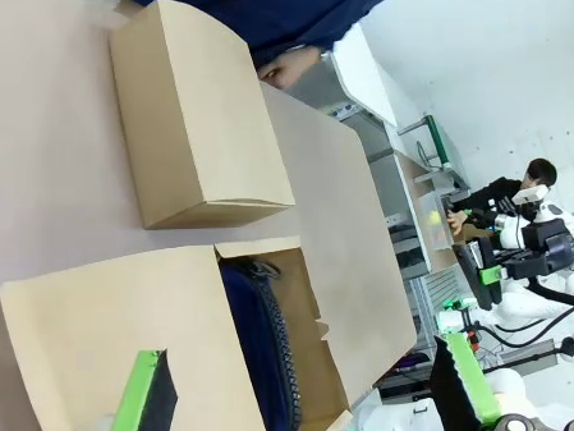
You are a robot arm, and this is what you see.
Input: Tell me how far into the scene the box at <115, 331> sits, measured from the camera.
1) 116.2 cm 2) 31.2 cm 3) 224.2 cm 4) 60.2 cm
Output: 2
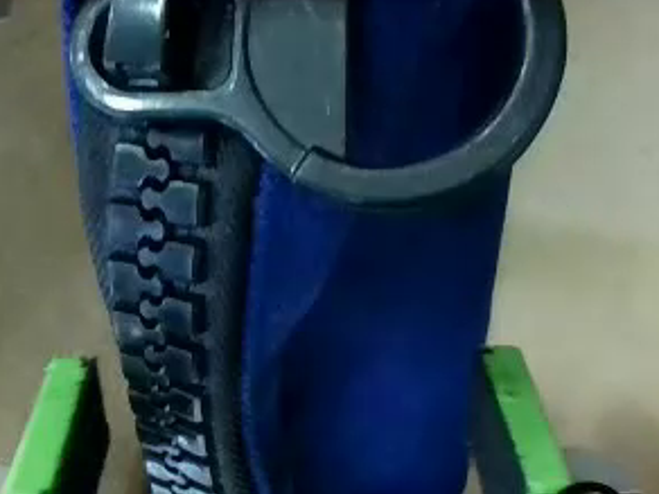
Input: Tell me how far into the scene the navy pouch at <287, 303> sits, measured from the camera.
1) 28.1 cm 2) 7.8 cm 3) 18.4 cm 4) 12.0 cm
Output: 4
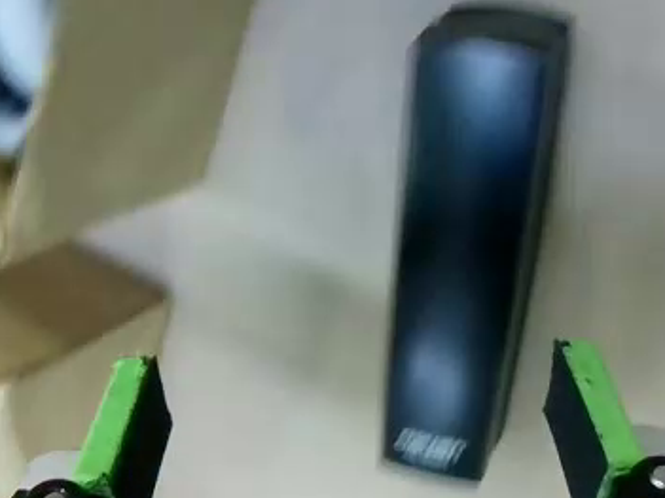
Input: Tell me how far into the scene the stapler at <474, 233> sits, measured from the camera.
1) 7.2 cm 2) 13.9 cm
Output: 2
